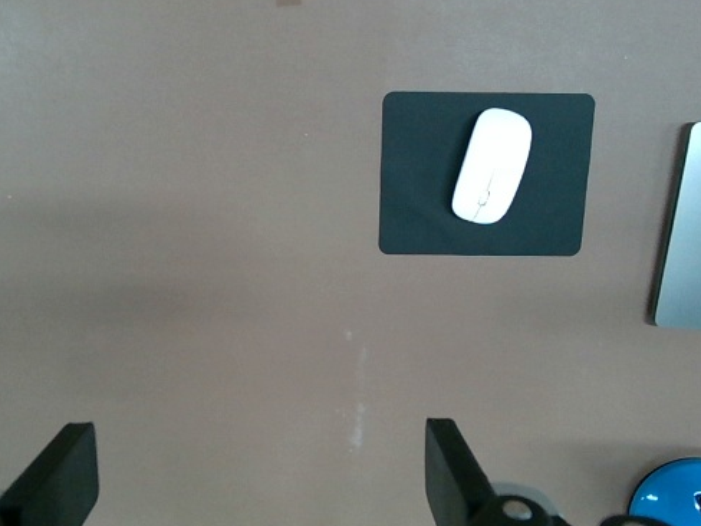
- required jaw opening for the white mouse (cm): 5.9
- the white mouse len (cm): 11.1
